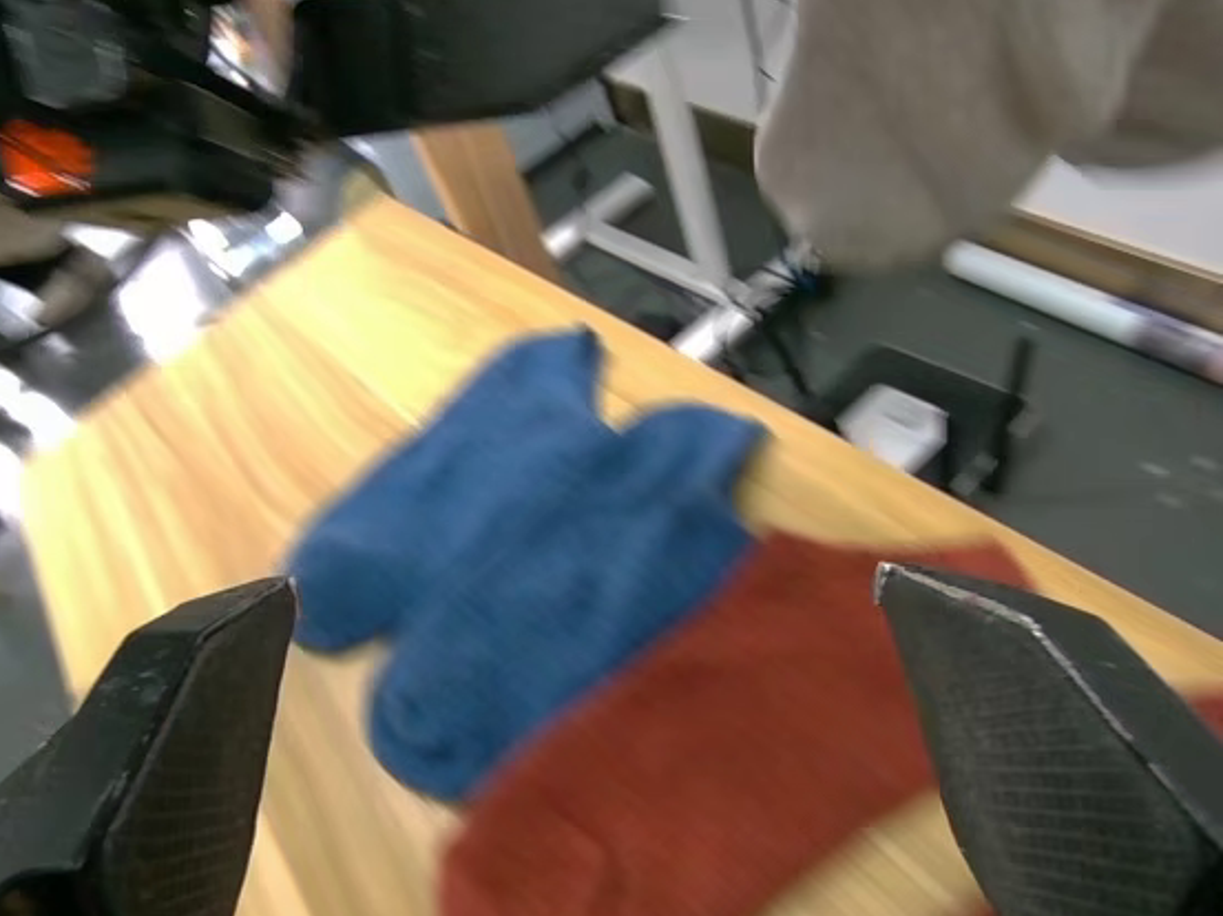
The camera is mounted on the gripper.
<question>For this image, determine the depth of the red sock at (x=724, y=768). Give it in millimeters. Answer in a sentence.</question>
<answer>From the lens, the red sock at (x=724, y=768) is about 242 millimeters away.</answer>
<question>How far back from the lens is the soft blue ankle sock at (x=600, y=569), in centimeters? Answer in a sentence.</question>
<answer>Measured from the camera, the soft blue ankle sock at (x=600, y=569) is 29.6 centimeters away.</answer>
